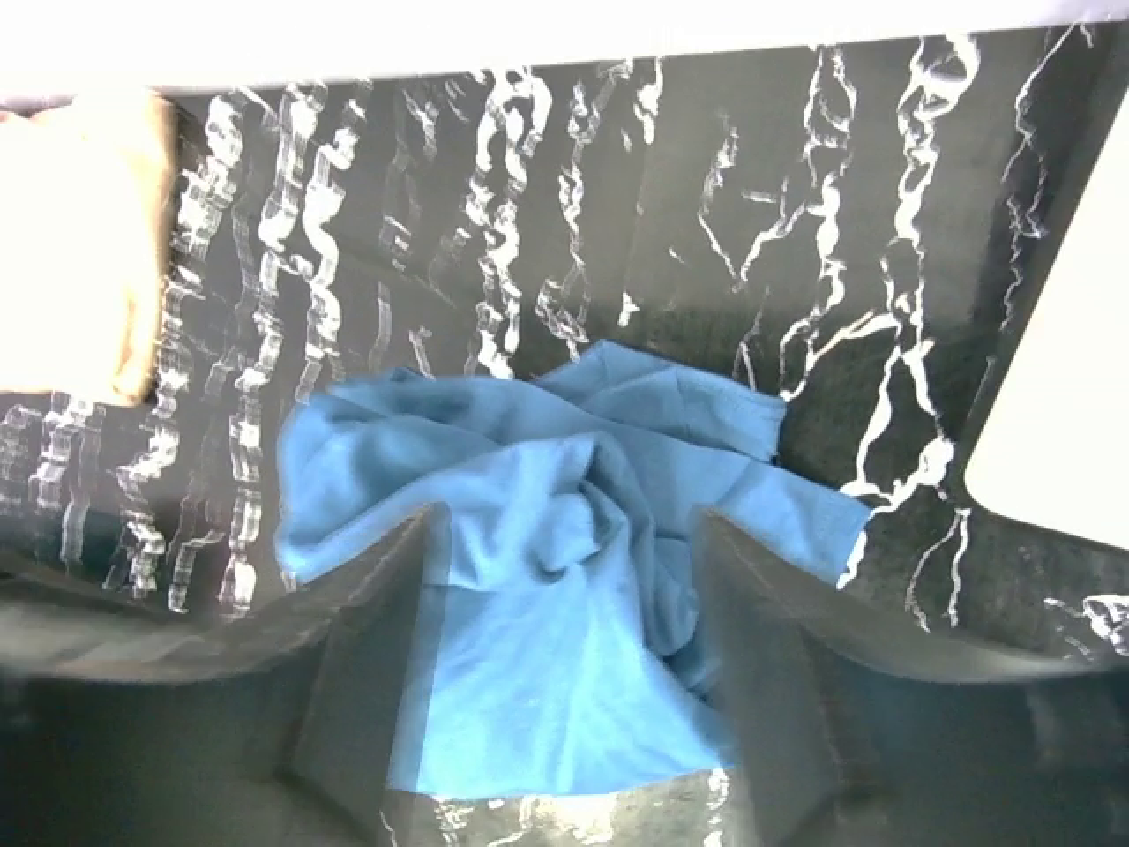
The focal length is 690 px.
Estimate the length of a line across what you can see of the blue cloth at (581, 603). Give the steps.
Physical size ≈ 20.4 cm
Endpoints: (551, 372), (606, 790)
Apparent size = √((606 - 551)² + (790 - 372)²) = 422 px
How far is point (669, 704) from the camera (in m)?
0.268
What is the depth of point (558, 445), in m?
0.269
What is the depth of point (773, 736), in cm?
8.5
